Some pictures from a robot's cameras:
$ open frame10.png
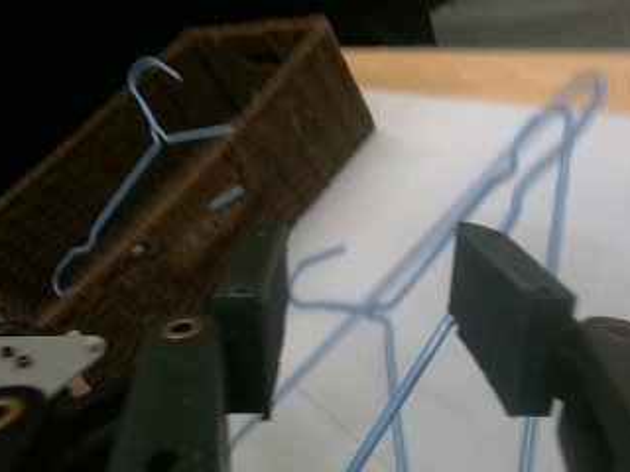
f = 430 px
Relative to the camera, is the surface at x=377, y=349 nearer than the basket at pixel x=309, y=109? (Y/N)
Y
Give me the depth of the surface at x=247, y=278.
8.0 centimeters
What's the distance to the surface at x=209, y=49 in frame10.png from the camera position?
50.9 centimeters
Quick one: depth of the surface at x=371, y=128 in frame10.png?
42.7 centimeters
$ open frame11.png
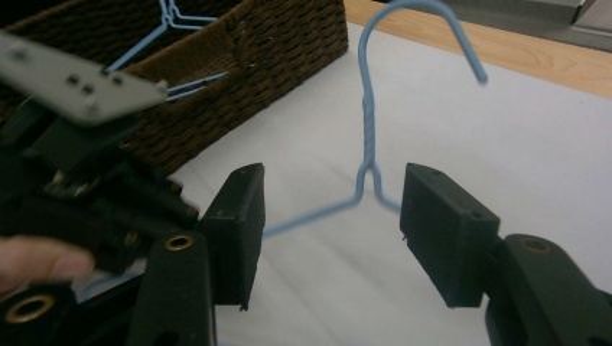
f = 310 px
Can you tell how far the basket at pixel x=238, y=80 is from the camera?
33.0 centimeters
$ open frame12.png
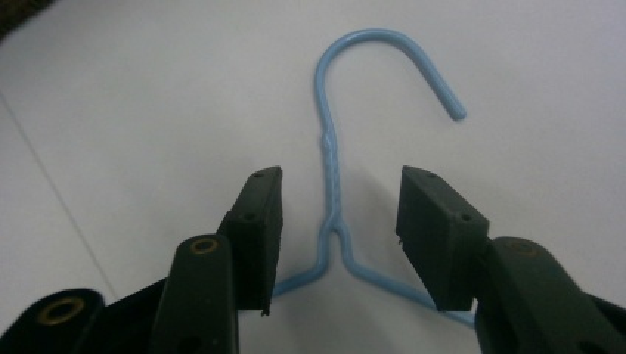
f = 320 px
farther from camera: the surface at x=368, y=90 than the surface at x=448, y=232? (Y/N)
Y
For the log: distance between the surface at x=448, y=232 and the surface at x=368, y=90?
7.8 centimeters
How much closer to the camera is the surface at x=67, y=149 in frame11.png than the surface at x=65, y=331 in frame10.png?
15.1 centimeters
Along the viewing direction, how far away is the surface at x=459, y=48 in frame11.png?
38.2 centimeters
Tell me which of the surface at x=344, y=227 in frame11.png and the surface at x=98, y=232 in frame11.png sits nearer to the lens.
the surface at x=98, y=232 in frame11.png
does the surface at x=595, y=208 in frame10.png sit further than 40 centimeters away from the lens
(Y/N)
N
